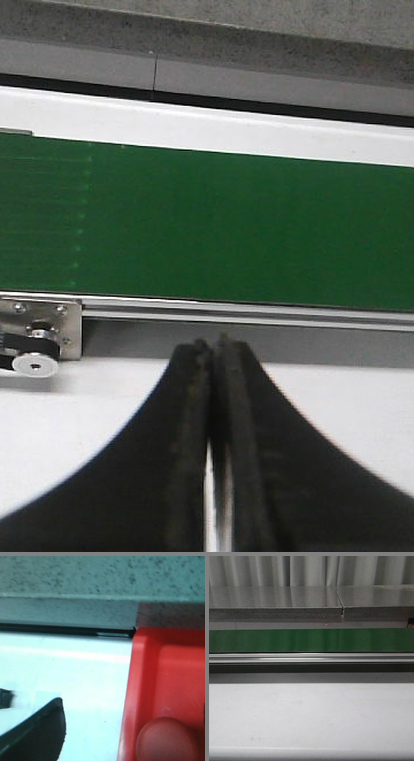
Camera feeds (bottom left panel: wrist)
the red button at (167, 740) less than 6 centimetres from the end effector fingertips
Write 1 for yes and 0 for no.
1
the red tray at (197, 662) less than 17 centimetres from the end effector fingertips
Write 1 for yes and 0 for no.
1
